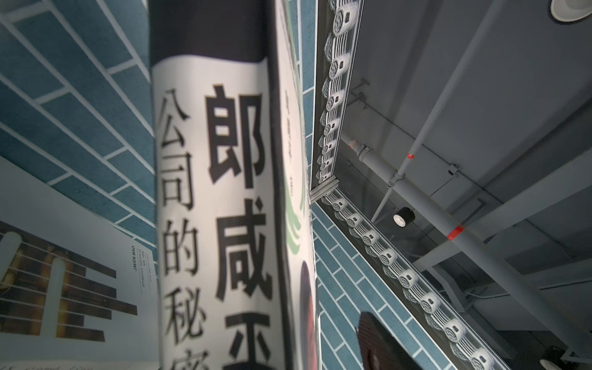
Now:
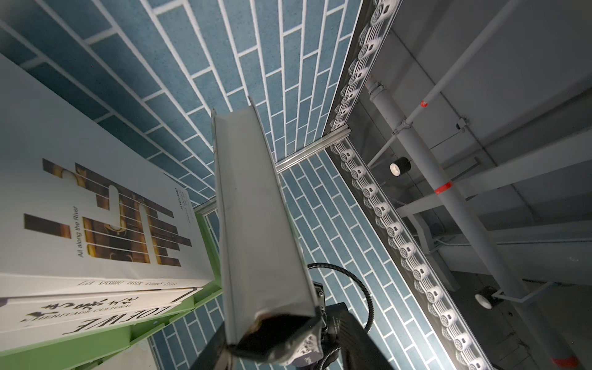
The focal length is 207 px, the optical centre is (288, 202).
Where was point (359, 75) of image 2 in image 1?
[332, 125]
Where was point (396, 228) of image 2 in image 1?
[409, 277]
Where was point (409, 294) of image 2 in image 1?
[448, 364]
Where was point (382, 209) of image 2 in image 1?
[388, 256]
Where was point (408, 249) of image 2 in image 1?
[430, 301]
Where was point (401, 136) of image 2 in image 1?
[397, 187]
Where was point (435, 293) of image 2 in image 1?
[482, 359]
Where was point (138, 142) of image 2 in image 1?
[102, 204]
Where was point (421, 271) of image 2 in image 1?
[454, 329]
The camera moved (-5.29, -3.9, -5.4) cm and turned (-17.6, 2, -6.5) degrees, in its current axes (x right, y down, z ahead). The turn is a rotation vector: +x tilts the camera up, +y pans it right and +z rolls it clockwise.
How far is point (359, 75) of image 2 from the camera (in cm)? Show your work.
Same point in image 1: (332, 125)
Lens distortion: small, but non-square pixels can throw off triangulation
Depth by eye ≈ 56.5 cm
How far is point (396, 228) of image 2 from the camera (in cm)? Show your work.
Same point in image 1: (409, 277)
Lens distortion: small
Corrected for the turn = (409, 277) rotated by (17.6, -2, 6.5) degrees = (387, 221)
Parallax in x = 387 - 396 = -9 px, too small to triangulate
Depth by eye ≈ 76.4 cm
